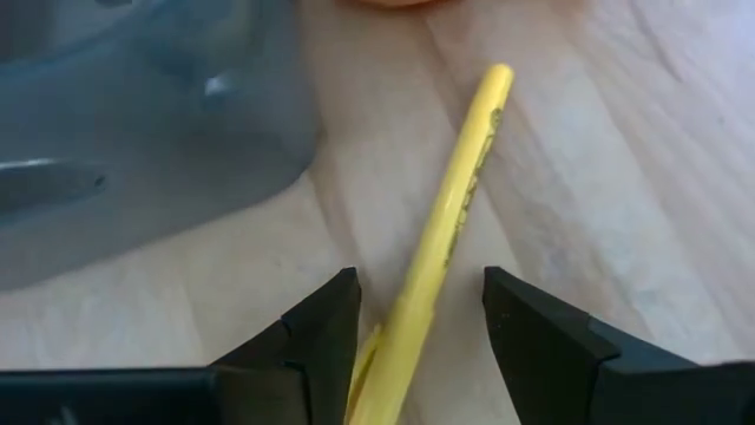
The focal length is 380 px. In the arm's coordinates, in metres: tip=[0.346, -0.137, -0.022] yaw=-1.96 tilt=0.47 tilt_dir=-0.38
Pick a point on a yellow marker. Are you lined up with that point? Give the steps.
Yellow marker: pixel (454, 213)
Where the gripper would land: (415, 282)
Offset right in the image ≈ 0.010 m
Offset up in the image ≈ 0.018 m
Image right, in the arm's axes = (cos(yaw), sin(yaw)) = (cos(-1.96), sin(-1.96)) = (-0.379, -0.925)
Image up, in the arm's axes = (-sin(yaw), cos(yaw)) = (0.925, -0.379)
Move = offset right × image right + offset up × image up = 0.010 × (-0.379, -0.925) + 0.018 × (0.925, -0.379) = (0.013, -0.016) m
Goal = tip + move = (0.346, -0.137) + (0.013, -0.016) = (0.359, -0.153) m
Length of the move = √(0.013² + (-0.016)²) = 0.021 m
Lined up (within 0.02 m)? 0.021 ≥ 0.02, so no
